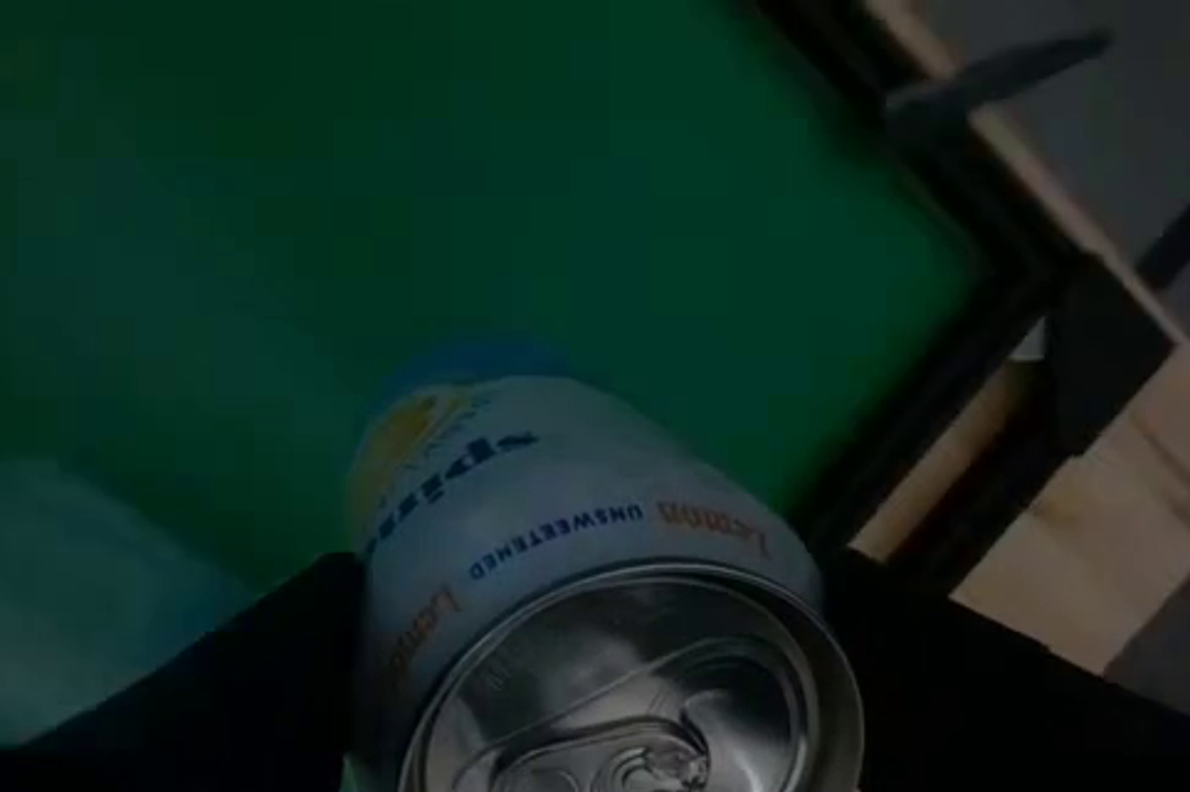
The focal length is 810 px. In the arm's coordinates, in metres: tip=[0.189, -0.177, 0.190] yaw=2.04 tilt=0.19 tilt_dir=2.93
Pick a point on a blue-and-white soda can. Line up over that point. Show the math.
Blue-and-white soda can: pixel (564, 534)
Spot straight below the gripper: (575, 584)
Offset right in the image ≈ -0.006 m
Offset up in the image ≈ 0.013 m
Image right, in the arm's axes = (cos(yaw), sin(yaw)) = (cos(2.04), sin(2.04)) = (-0.452, 0.892)
Image up, in the arm's axes = (-sin(yaw), cos(yaw)) = (-0.892, -0.452)
Move = offset right · image right + offset up · image up = -0.006 · (-0.452, 0.892) + 0.013 · (-0.892, -0.452) = (-0.009, -0.011) m
Goal = tip + move = (0.189, -0.177) + (-0.009, -0.011) = (0.180, -0.188) m
Length of the move = √((-0.009)² + (-0.011)²) = 0.014 m
Lined up already (within 0.02 m)? 0.014 < 0.02, so yes
